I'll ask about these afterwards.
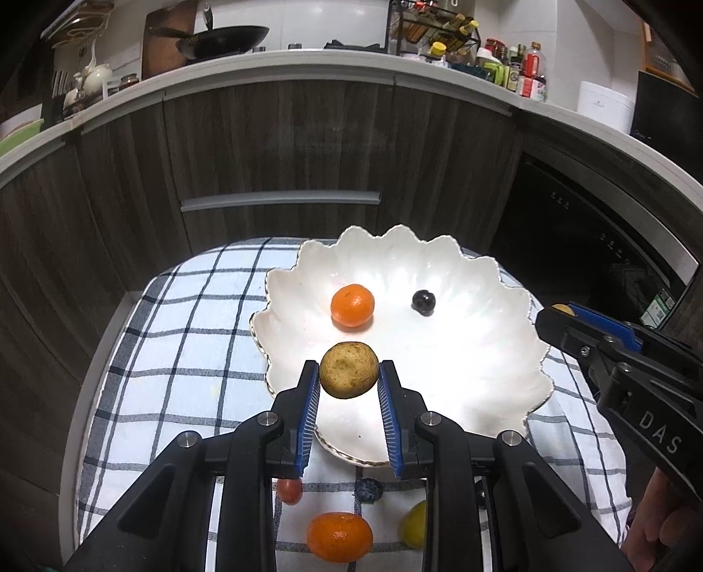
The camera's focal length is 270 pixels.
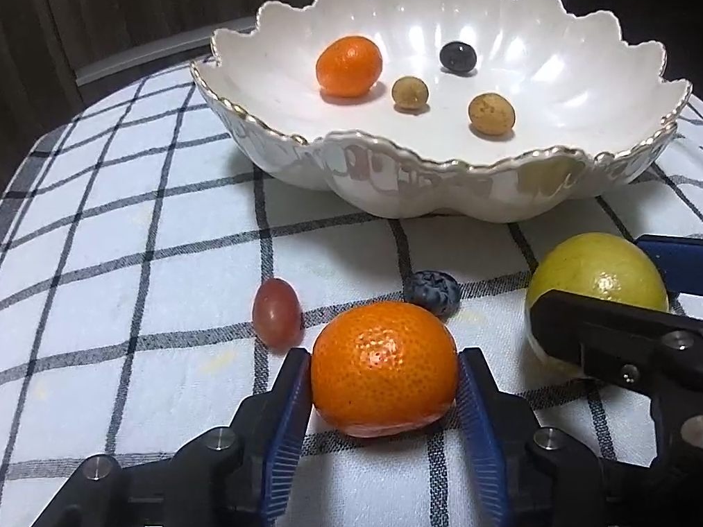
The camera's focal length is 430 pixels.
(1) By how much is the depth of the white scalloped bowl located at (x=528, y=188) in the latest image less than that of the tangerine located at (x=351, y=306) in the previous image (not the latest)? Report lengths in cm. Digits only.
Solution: 12.9
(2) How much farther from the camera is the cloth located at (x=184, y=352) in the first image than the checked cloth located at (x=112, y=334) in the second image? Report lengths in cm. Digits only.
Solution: 8.7
